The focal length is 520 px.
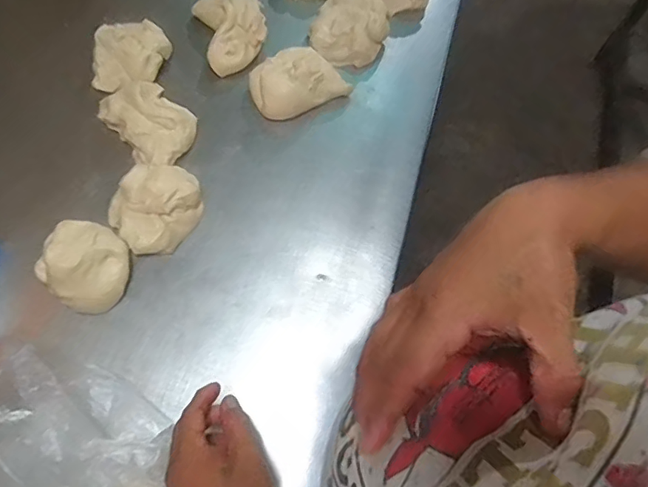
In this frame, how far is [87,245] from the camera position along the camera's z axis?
0.600m

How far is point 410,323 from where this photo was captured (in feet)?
0.955

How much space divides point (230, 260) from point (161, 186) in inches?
5.03

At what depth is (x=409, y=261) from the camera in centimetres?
152.8

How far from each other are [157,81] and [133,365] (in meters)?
0.408

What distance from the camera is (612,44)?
68.20 inches

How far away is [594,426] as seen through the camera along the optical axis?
246mm

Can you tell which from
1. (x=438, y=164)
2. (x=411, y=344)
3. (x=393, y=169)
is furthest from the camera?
(x=438, y=164)

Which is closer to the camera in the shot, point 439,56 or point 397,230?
point 397,230

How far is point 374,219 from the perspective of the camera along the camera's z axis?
2.302ft

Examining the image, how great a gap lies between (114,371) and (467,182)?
133.0cm

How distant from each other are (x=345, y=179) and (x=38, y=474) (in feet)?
1.606

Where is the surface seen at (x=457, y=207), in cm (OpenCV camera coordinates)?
(41.8, -11.5, 166.3)

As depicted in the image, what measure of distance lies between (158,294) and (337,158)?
305 mm

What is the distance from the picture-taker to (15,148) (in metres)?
0.734

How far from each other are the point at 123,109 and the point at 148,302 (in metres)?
0.265

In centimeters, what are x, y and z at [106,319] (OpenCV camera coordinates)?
(-27.1, 9.3, 64.5)

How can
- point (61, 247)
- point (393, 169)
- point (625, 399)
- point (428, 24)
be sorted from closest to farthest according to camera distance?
point (625, 399), point (61, 247), point (393, 169), point (428, 24)

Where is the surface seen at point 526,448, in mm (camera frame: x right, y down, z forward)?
(105, 106, 287)

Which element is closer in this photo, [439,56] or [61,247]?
[61,247]

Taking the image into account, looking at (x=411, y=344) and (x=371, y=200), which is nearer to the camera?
(x=411, y=344)

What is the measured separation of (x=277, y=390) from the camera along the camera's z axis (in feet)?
2.078

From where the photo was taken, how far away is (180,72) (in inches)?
30.20
